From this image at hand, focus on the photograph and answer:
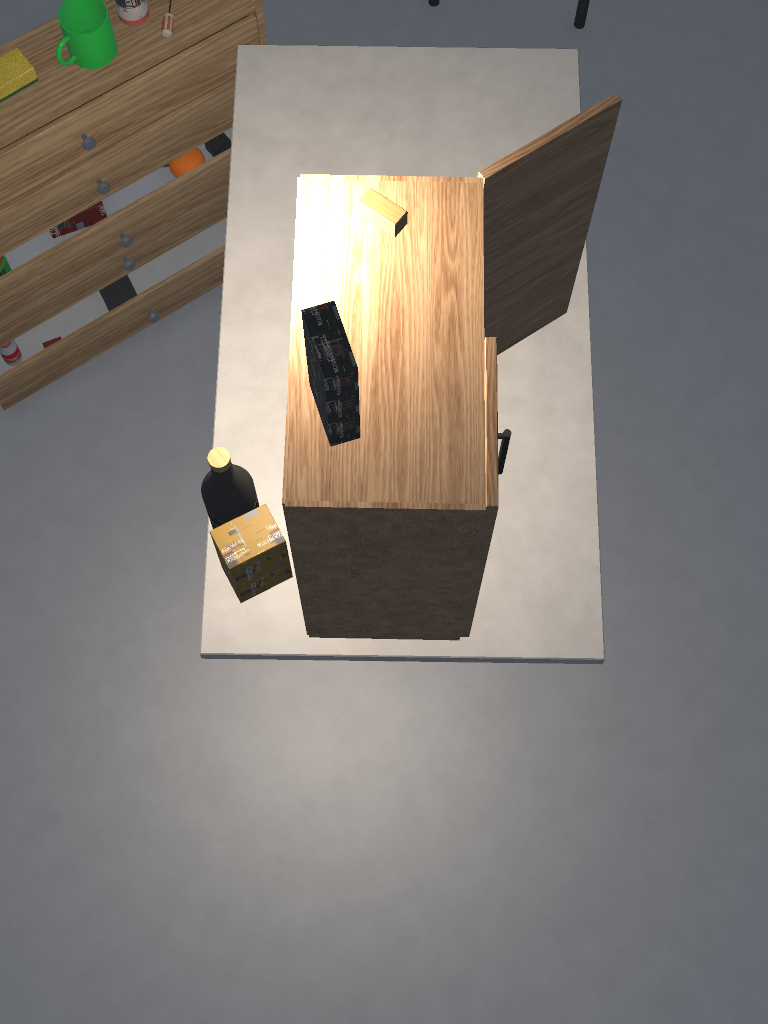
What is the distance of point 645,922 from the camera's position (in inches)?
109.00

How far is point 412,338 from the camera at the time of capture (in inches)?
63.79

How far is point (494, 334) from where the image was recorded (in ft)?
7.047

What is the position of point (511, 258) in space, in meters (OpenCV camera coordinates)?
(0.180, -0.358, 1.944)

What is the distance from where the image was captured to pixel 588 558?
6.936ft

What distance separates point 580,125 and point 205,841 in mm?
1709

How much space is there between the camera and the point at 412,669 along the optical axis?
2950mm

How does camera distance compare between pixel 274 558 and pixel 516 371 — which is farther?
pixel 516 371

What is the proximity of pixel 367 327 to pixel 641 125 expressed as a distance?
2.068m

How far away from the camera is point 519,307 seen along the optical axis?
2.116m

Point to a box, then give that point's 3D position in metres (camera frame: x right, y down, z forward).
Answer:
(252, 553), at (-0.185, 0.058, 1.938)

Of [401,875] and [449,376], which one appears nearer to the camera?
[449,376]

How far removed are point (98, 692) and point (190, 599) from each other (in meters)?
0.278

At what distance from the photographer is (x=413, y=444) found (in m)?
1.573

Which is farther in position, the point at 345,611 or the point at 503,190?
the point at 345,611

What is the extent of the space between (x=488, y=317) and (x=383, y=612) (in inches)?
19.03

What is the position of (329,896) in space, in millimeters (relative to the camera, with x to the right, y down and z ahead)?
(-110, 778, 2785)

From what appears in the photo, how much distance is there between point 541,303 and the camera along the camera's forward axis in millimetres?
2158
